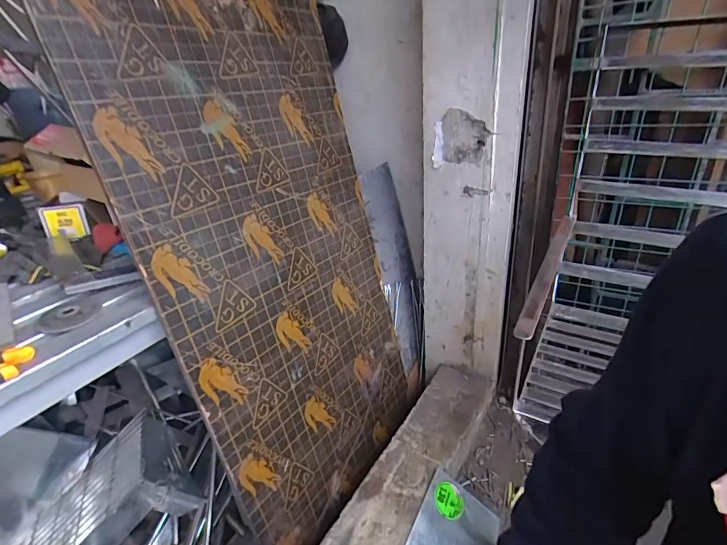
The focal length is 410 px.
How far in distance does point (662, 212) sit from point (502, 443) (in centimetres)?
65.5

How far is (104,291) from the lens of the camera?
633mm

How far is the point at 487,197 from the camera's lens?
900mm

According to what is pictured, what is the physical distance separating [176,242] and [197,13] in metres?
0.36

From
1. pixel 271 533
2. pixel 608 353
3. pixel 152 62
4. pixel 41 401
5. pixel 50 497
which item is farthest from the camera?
pixel 50 497

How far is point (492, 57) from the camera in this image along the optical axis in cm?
74.3

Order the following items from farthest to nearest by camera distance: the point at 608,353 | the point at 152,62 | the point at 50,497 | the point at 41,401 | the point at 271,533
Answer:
the point at 50,497
the point at 271,533
the point at 608,353
the point at 152,62
the point at 41,401

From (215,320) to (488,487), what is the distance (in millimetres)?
720

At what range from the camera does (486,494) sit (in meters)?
0.91

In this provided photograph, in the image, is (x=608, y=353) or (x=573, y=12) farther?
(x=573, y=12)

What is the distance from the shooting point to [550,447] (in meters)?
0.36

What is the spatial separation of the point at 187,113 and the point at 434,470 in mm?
841

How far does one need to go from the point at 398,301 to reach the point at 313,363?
381 mm

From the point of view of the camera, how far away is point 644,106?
0.76m

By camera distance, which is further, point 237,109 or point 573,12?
point 573,12

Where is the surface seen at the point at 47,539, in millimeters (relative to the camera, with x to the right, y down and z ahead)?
(-737, 623, 948)

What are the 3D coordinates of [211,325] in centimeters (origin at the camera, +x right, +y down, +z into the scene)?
(-25.2, 8.8, 67.2)

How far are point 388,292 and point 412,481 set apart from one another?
1.518ft

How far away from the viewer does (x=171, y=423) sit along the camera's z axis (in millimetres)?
1115

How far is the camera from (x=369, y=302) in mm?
1016

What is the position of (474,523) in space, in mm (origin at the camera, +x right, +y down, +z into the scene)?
(228, 517, 838)

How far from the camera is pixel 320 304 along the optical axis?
88.0 cm

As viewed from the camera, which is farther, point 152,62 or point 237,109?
point 237,109
